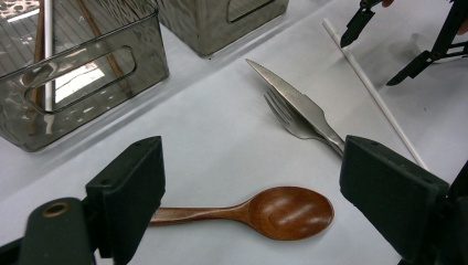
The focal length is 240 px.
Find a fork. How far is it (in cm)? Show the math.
Position in the image: (295, 124)
Opposite edges: (264, 95), (311, 138)
Apparent span = sqrt((311 - 264)**2 + (138 - 95)**2) = 64 px
Physical span ~ 6.4 cm
Distance from the camera = focal length * physical span / apparent span = 240 * 6.4 / 64 = 24.0 cm
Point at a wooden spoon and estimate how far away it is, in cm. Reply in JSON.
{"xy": [288, 212], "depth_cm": 18.8}
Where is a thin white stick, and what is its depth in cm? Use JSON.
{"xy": [329, 27], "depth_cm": 32.0}
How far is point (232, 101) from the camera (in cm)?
25.3
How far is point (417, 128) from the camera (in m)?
0.248
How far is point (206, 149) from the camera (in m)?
0.224
